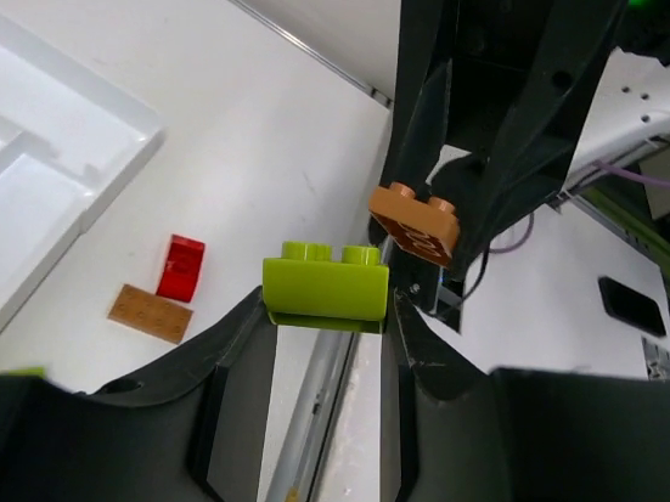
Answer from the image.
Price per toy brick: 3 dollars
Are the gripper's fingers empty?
No, they aren't.
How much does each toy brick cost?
Each toy brick costs 3 dollars.
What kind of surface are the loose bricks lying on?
They are lying on a smooth white tabletop.
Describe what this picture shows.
A black gripper holds a lime-green toy brick above a white table with a few other bricks and a white tray, while another black robotic gripper holds an orange-brown brick nearby.
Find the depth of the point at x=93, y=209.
41.3cm
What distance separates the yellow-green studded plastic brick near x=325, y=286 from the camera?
12.0cm
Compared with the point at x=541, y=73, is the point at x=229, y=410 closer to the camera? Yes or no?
yes
